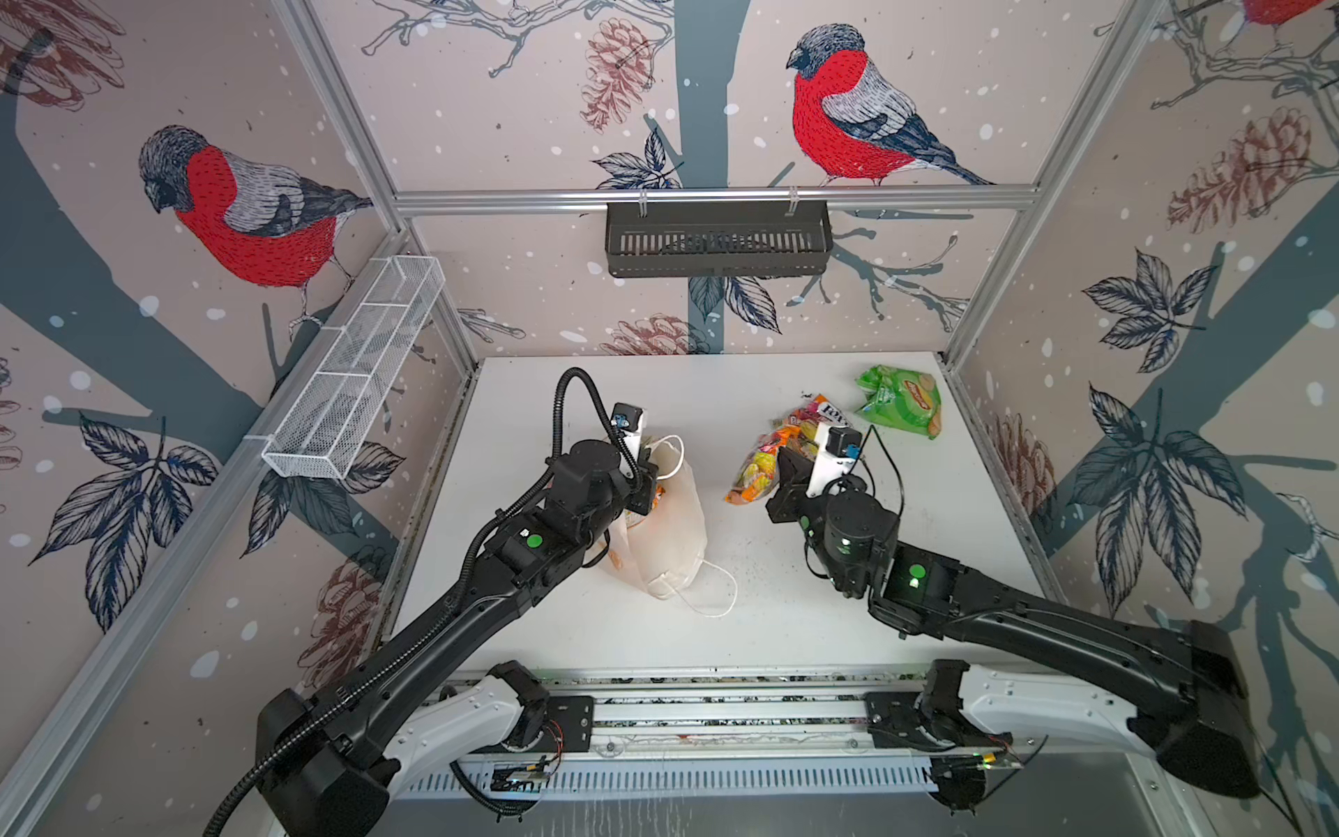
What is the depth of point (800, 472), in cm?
63.1
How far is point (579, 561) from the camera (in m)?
0.549
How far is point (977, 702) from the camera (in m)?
0.608
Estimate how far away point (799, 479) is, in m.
0.632
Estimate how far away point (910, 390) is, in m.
1.072
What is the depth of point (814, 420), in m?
1.072
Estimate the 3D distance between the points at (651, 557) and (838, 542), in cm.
43.1
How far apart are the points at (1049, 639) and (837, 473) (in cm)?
24.2
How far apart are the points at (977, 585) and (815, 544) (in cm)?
16.4
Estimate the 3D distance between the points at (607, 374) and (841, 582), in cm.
82.4
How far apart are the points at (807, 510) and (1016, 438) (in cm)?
67.8
